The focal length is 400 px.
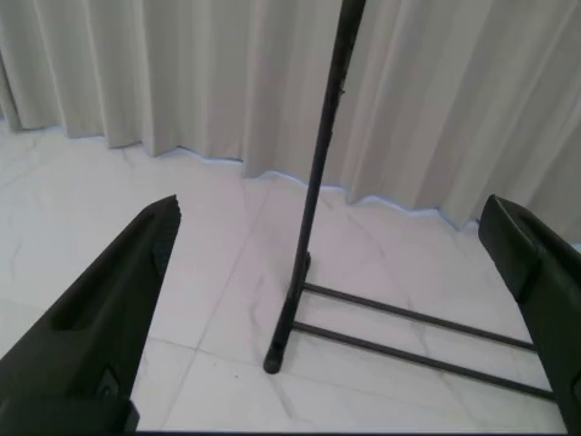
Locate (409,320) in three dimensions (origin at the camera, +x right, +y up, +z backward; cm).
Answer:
(33.3, -28.5, -108.1)

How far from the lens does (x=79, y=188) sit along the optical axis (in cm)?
132.0

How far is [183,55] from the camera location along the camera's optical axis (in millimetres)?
1354

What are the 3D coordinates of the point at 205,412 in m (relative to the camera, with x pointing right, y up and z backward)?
(-0.175, -0.403, -0.811)

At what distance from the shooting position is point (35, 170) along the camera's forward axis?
1356 millimetres

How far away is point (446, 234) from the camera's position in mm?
1424

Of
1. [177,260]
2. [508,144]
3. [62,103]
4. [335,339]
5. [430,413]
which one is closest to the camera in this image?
[430,413]

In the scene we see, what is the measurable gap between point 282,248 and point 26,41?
1.155 metres

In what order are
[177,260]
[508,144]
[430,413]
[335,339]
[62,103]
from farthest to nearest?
1. [62,103]
2. [508,144]
3. [177,260]
4. [335,339]
5. [430,413]

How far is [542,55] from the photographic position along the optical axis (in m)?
1.109

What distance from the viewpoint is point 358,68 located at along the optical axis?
1250mm

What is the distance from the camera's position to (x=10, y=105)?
147.3 cm

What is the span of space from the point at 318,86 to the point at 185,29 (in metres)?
0.479

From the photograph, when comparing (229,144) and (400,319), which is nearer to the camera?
(400,319)

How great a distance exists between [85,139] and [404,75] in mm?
1212

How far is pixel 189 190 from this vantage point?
140.0 cm

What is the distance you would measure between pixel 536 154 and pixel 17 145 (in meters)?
1.824

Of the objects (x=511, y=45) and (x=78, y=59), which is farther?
(x=78, y=59)

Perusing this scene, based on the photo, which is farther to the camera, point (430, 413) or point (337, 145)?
point (337, 145)

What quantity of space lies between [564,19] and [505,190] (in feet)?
1.766

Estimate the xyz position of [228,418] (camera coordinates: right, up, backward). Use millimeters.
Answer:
(-128, -415, -808)

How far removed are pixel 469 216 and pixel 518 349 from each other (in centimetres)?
50.9

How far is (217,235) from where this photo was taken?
124.3 cm
